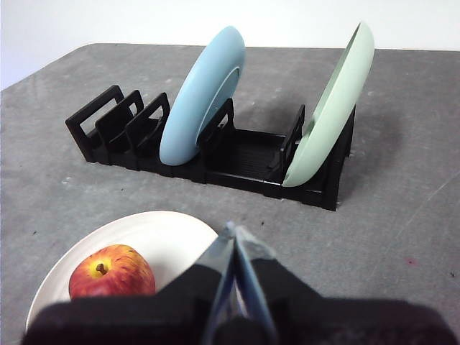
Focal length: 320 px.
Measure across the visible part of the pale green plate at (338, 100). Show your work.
Actual span ≈ 17.0 cm
Edge pixels: (296, 186), (371, 32)
Span in pixels = sqrt((371 - 296)^2 + (186 - 32)^2) = 171 px
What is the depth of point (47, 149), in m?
0.579
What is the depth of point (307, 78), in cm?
64.9
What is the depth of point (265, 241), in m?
0.370
